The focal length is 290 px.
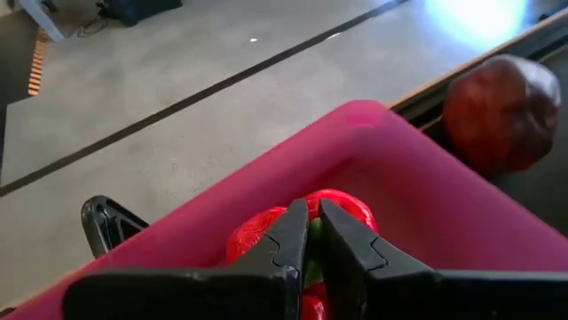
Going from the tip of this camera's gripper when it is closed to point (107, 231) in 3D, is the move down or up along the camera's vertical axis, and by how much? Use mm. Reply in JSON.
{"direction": "down", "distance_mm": 28}

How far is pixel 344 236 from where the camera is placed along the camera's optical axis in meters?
0.075

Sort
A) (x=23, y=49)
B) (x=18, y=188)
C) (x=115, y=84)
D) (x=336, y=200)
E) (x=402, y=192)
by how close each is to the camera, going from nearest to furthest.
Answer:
(x=336, y=200)
(x=402, y=192)
(x=18, y=188)
(x=115, y=84)
(x=23, y=49)

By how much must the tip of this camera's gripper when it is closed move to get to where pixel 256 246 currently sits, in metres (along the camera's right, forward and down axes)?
(-0.017, -0.041, 0.001)

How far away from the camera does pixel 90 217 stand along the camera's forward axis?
190 mm

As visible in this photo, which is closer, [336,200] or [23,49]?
[336,200]

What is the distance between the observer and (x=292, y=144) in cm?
16.4

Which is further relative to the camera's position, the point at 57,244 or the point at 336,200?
the point at 57,244

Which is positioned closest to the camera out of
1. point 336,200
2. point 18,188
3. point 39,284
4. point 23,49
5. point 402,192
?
point 336,200

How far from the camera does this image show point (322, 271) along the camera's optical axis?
0.094 m

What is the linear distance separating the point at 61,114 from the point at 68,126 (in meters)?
0.151

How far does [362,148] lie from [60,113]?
209.2 cm

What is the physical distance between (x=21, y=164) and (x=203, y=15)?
1.476 metres

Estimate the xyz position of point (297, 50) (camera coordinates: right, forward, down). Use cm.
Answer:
(6.5, 169.8, -66.7)

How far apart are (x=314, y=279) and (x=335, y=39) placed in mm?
1803

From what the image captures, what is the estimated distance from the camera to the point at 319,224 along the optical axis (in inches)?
3.74

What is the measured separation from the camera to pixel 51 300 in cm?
13.3

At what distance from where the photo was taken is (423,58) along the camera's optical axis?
1.505 metres

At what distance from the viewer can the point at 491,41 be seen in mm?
1502

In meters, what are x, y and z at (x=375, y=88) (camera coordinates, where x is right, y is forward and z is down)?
(0.443, 1.427, -0.371)

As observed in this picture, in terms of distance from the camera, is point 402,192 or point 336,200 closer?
point 336,200

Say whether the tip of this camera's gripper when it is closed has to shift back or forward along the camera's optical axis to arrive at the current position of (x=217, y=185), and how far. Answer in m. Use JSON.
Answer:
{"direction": "forward", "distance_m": 0.045}

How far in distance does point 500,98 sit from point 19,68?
9.475 ft

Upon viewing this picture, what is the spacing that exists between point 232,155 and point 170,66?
0.894 meters

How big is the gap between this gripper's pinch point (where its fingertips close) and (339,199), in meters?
0.012

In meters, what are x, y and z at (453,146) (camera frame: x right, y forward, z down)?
(0.124, 0.211, -0.012)

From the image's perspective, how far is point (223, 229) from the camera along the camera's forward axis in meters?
0.165
